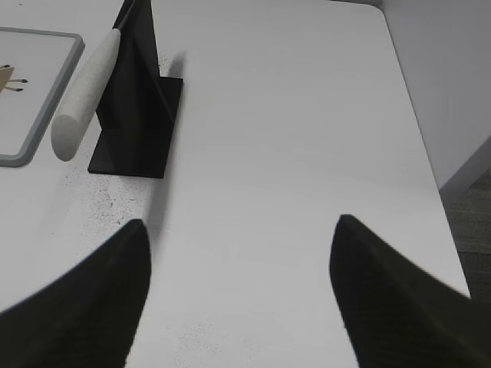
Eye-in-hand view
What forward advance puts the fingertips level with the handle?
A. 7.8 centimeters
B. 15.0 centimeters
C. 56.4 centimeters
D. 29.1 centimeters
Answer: B
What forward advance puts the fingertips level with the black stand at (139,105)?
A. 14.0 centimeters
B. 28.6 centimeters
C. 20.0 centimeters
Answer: B
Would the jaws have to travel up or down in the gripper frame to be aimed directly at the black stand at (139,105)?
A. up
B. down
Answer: B
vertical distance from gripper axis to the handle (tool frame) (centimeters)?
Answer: 0.6 centimeters up.
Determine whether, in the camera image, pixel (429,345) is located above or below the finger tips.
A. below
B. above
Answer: A
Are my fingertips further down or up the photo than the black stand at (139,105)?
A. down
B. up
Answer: A
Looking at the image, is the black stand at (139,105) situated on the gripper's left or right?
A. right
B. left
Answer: B
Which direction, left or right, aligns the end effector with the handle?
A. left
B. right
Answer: A
